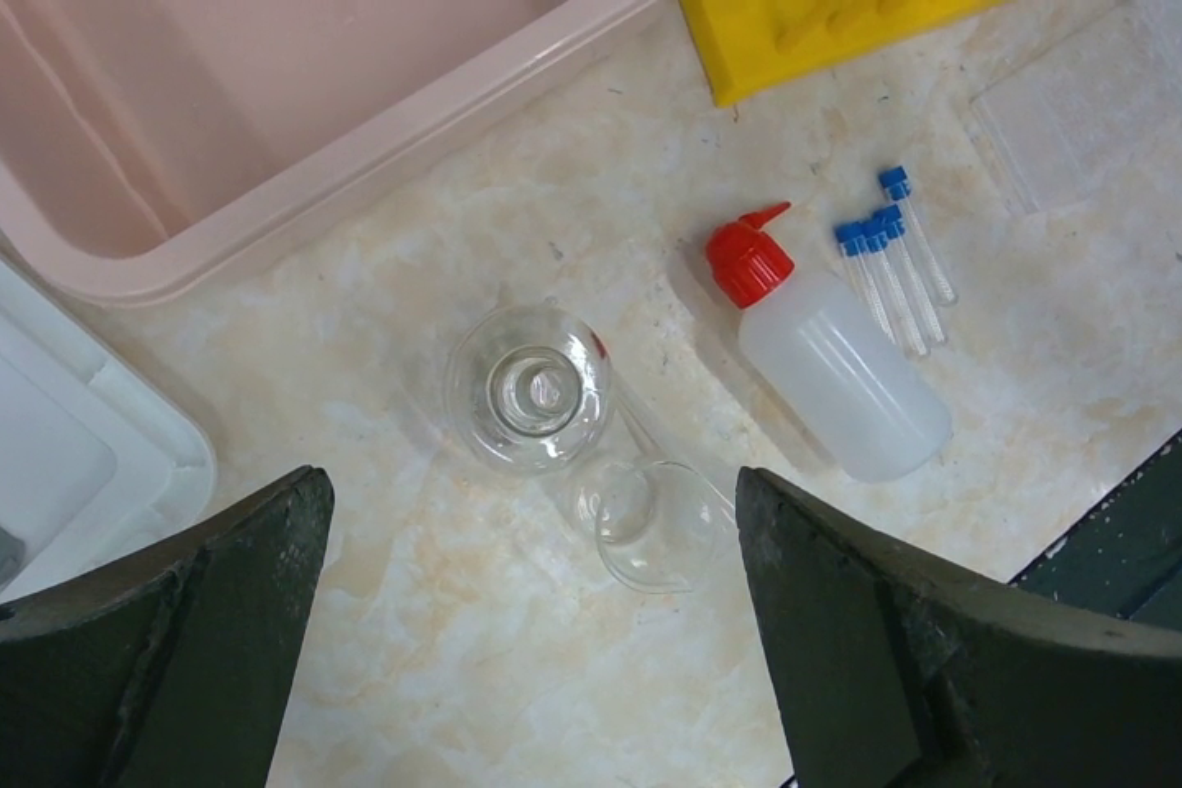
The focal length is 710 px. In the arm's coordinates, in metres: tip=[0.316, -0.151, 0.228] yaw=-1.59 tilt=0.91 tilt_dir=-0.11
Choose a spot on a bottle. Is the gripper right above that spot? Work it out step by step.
Bottle: at (831, 370)
Spot straight below the gripper: (482, 445)
Gap right in the image ≈ 0.165 m
Gap up in the image ≈ 0.036 m
Image right, in the arm's axes = (cos(yaw), sin(yaw)) = (cos(-1.59), sin(-1.59)) = (-0.019, -1.000)
Image up, in the arm's axes = (-sin(yaw), cos(yaw)) = (1.000, -0.019)
Move = gap right · image right + gap up · image up = 0.165 · (-0.019, -1.000) + 0.036 · (1.000, -0.019) = (0.033, -0.166) m
New position = tip + move = (0.316, -0.151) + (0.033, -0.166) = (0.349, -0.317) m
Distance to move = √(0.033² + (-0.166)²) = 0.169 m
Lined up (within 0.02 m)? 0.169 ≥ 0.02, so no
